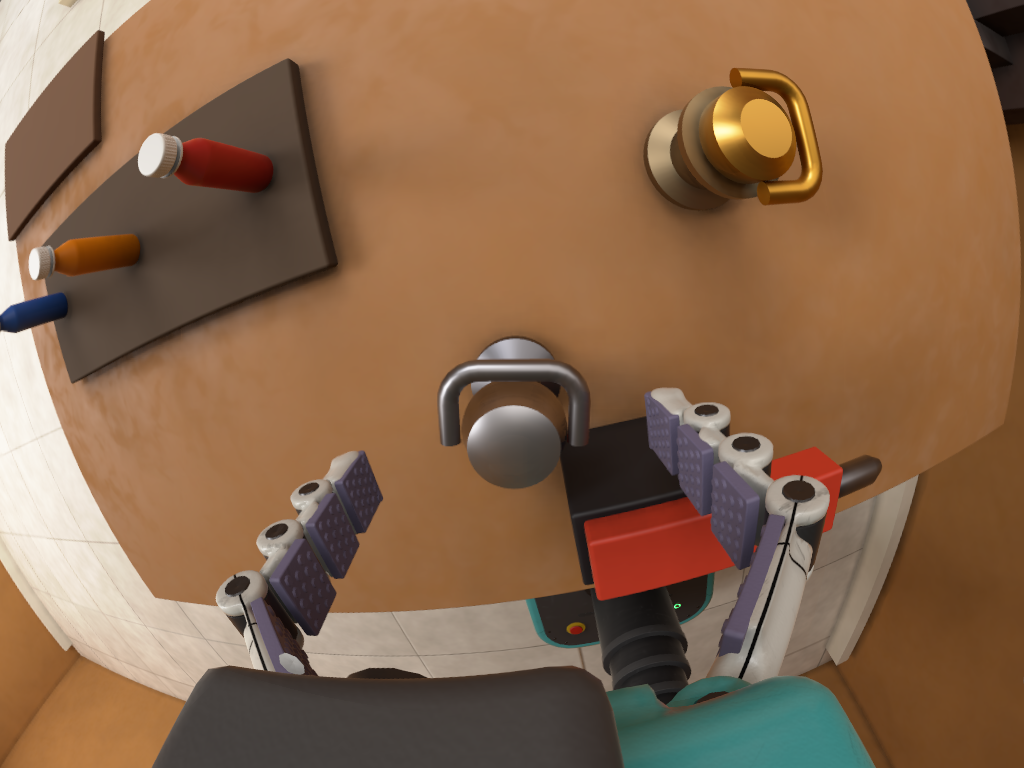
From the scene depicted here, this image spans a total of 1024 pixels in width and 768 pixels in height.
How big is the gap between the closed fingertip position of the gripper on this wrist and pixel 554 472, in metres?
0.11

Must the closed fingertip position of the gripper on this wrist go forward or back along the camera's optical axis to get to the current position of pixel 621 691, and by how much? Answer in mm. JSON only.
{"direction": "back", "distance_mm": 108}

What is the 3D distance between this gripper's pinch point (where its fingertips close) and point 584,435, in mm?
30

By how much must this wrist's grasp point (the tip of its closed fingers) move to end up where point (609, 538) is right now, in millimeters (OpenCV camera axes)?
(40, 34, 6)

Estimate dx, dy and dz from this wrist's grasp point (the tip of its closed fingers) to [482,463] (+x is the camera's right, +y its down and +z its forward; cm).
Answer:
(-0.9, 0.3, 0.4)

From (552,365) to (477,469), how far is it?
0.155 ft

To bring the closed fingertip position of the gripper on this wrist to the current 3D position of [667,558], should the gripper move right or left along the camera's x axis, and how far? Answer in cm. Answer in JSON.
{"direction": "right", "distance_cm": 6.6}

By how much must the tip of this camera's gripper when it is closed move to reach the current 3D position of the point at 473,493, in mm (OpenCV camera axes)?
(-22, 42, 109)

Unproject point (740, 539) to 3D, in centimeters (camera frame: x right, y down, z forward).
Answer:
(5.3, 3.6, 8.3)

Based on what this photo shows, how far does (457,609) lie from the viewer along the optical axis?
1237 mm

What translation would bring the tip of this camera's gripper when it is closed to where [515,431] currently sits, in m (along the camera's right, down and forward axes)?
(0.003, -0.009, -0.001)

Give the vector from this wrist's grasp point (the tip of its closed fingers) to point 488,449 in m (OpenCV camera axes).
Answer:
(-0.007, -0.003, 0.001)

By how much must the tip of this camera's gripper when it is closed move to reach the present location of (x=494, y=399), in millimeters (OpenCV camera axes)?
(-5, -20, 9)

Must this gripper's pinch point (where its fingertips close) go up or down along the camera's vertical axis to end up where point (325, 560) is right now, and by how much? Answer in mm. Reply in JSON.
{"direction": "down", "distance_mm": 27}

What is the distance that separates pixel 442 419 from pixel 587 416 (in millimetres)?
52

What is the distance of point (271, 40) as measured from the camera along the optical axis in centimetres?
16.7

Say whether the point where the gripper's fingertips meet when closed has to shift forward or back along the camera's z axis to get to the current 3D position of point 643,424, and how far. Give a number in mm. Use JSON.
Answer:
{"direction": "forward", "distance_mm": 80}

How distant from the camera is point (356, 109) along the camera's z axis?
0.19 metres

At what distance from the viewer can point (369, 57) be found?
17.5 centimetres

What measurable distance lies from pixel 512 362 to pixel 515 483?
45mm
